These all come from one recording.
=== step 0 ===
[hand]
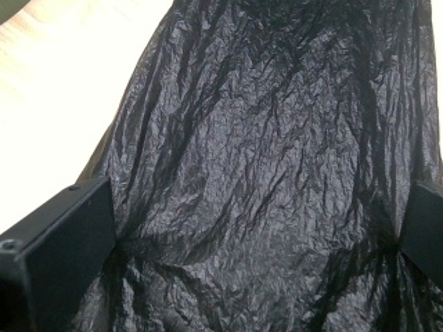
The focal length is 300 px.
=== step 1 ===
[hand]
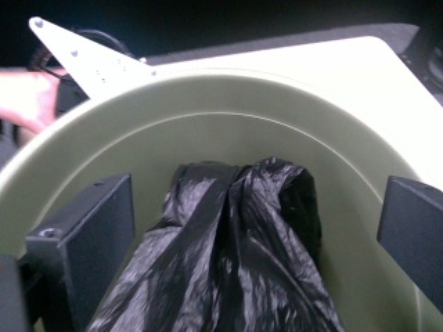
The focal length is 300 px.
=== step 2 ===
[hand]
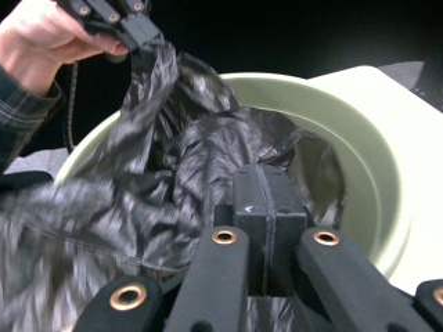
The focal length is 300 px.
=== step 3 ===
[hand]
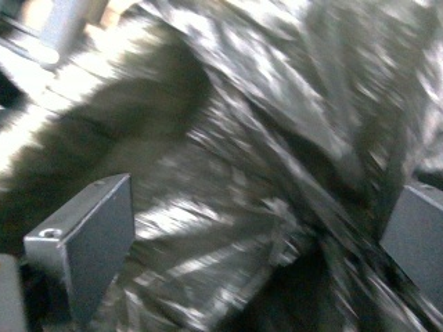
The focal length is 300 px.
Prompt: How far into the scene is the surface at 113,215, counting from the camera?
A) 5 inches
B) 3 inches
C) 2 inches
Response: B) 3 inches

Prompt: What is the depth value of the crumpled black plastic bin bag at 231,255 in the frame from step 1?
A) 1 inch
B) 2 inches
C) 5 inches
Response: C) 5 inches

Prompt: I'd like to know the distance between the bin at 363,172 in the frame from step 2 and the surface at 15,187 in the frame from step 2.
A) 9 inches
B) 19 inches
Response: B) 19 inches

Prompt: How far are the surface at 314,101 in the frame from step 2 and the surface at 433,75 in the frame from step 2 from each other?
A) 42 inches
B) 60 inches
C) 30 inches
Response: B) 60 inches

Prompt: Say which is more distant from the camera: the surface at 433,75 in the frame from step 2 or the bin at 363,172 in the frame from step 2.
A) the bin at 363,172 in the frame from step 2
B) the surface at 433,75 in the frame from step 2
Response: B) the surface at 433,75 in the frame from step 2

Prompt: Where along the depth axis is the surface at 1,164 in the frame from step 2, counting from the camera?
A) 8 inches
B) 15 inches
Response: B) 15 inches

